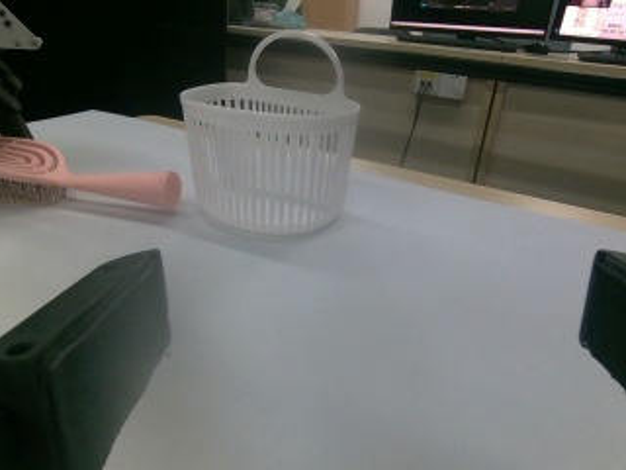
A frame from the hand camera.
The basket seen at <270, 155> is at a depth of 296 millimeters.
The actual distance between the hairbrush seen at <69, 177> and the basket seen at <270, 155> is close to 177 millimeters.
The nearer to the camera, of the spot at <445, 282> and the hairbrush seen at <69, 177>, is the spot at <445, 282>.
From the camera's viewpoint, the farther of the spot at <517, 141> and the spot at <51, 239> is the spot at <517, 141>.
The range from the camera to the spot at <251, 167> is 301 millimeters.
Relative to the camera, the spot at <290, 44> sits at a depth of 1565 millimeters.
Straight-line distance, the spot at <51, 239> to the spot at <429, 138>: 1358 millimeters.
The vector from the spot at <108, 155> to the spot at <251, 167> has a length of 256 millimeters.
